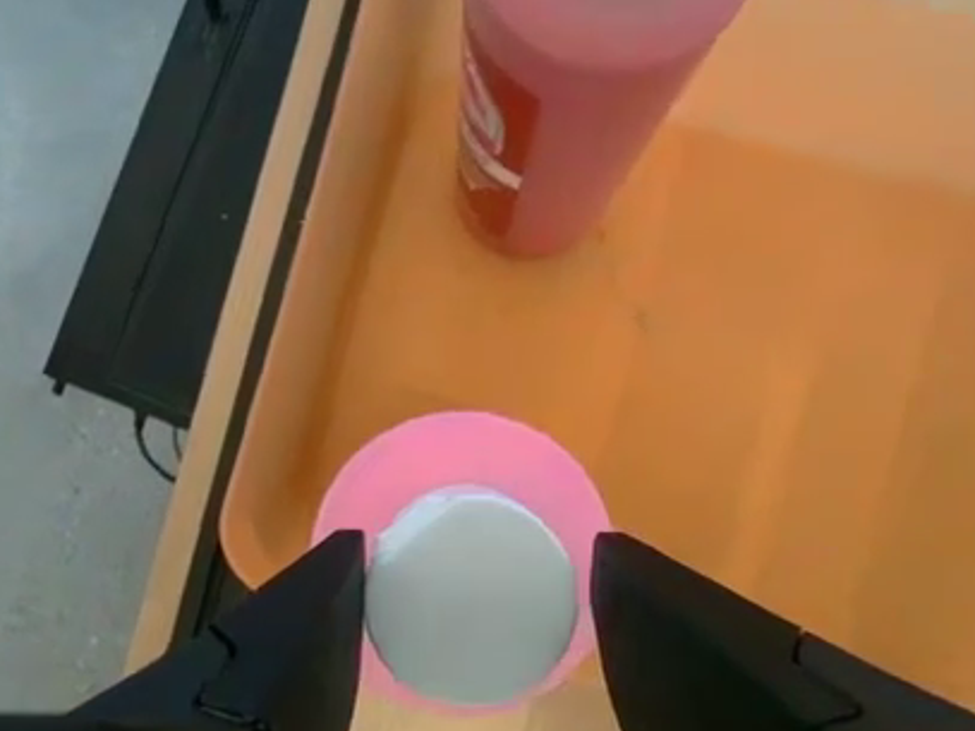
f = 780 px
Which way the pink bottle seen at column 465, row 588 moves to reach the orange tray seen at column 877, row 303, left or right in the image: right.
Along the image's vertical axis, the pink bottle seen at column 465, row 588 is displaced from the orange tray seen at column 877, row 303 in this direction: down.
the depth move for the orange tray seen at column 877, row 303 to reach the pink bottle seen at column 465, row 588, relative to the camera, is closer
